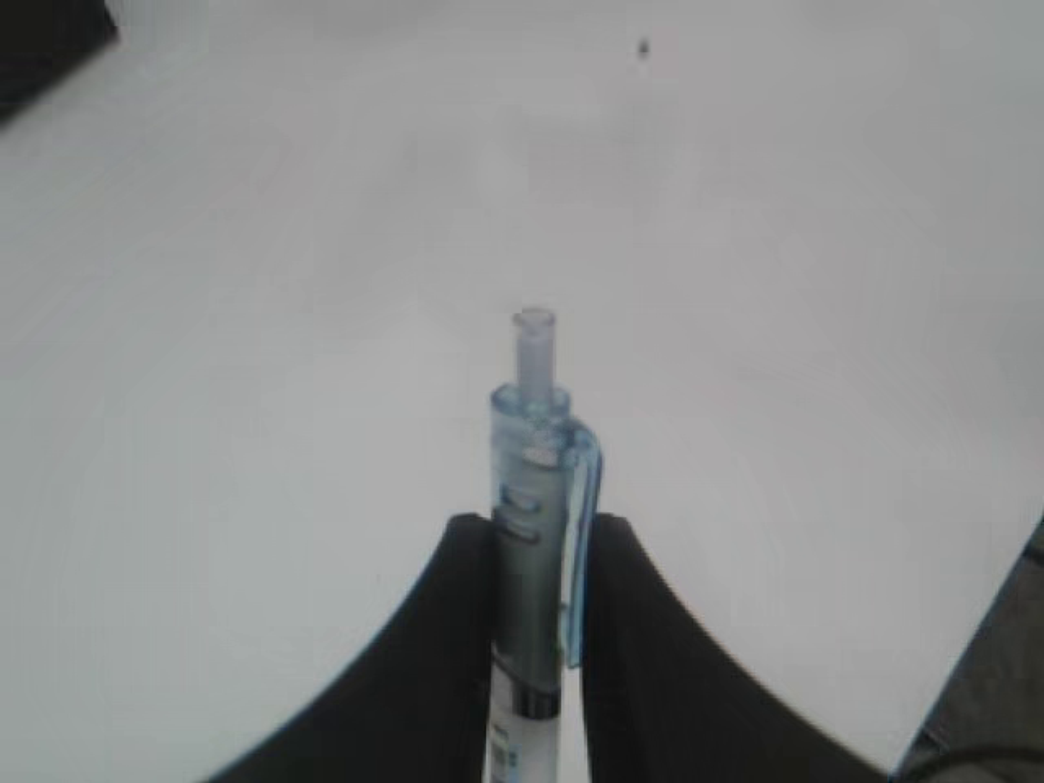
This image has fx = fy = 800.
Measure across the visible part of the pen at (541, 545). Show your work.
Physical size ≈ 1.3 cm
Opposite edges: (496, 545), (586, 546)
Size in pixels = sqrt((586 - 496)^2 + (546 - 545)^2) = 90 px
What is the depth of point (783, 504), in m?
0.297
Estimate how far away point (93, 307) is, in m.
0.316
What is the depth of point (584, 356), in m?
0.319
